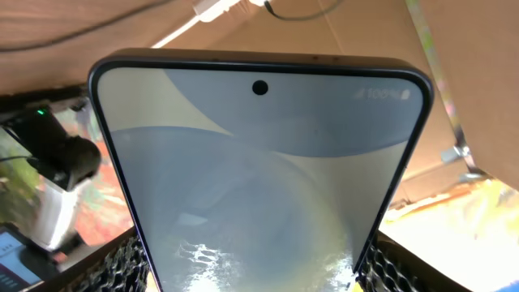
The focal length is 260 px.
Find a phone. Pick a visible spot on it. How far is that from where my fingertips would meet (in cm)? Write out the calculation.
Where the fingertips would meet: at (257, 239), depth: about 9.5 cm
Phone: at (262, 140), depth: about 6.4 cm
Forward = object depth - fingertip depth = 6.4 - 9.5 = -3.1 cm
Right of the fingertips: about 0.1 cm
Down from the fingertips: about -3.5 cm
Straight-line distance = sqrt(forward^2 + right^2 + down^2) = sqrt((-3.1)^2 + 0.1^2 + (-3.5)^2) = 4.7 cm
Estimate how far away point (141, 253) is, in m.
0.084
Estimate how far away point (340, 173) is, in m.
0.069
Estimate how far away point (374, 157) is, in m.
0.066
